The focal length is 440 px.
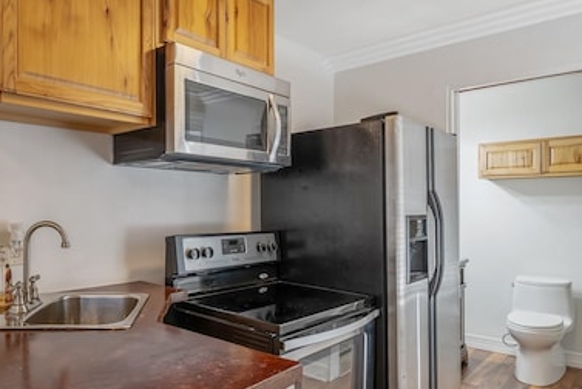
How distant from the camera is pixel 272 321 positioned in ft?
5.25

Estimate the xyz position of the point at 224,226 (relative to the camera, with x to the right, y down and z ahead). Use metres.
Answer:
(-0.39, 0.18, 2.47)

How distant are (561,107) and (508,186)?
73 centimetres

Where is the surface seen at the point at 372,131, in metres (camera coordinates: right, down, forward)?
(0.37, -0.29, 2.19)

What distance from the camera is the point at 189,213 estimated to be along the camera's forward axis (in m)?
2.25

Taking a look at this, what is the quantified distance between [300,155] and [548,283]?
2558 mm

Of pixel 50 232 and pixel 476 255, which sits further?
pixel 476 255

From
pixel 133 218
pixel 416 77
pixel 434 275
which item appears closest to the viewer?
pixel 133 218

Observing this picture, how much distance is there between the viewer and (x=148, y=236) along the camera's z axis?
2.02 metres

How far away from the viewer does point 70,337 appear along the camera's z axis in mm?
1104

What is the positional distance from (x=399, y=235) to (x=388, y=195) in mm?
190

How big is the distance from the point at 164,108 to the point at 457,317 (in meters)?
2.04

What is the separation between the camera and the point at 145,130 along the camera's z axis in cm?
167

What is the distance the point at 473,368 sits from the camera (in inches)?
150

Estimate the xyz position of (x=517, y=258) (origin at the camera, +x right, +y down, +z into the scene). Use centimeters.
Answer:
(191, 56, 420)

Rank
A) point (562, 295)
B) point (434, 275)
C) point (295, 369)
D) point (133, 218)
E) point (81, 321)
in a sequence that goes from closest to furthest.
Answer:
point (295, 369) → point (81, 321) → point (133, 218) → point (434, 275) → point (562, 295)

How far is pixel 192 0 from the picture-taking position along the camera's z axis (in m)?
1.79

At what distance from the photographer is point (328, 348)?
1.80 metres

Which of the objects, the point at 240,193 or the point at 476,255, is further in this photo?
the point at 476,255

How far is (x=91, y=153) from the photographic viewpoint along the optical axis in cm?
177

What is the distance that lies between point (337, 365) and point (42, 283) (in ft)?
4.08

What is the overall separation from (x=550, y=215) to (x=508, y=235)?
0.34 meters

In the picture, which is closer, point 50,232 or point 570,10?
point 50,232
